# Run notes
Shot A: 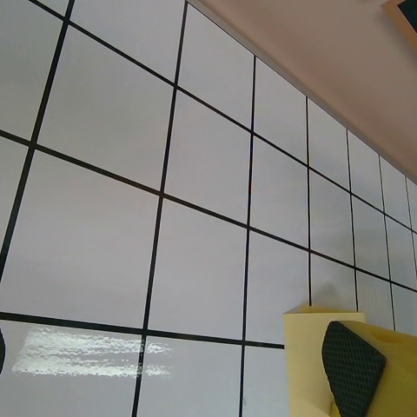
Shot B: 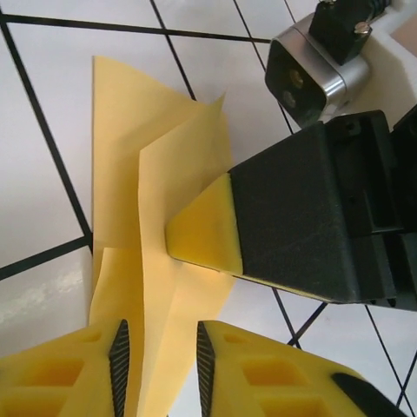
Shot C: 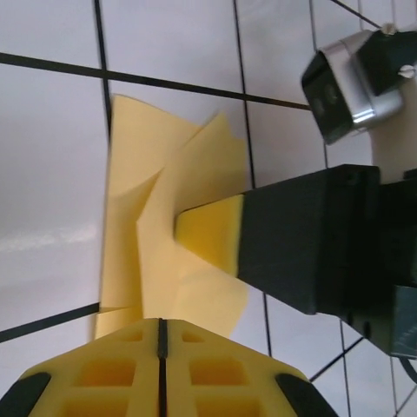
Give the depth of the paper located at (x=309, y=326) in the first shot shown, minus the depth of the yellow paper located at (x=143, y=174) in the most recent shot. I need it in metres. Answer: 0.170 meters
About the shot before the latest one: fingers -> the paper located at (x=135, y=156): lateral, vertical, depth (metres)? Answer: left 0.013 meters, up 0.021 meters and forward 0.092 meters
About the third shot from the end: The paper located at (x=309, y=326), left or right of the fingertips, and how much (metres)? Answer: right 0.145 meters
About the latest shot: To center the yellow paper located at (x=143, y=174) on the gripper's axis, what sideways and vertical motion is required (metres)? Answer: left 0.009 meters and up 0.015 meters
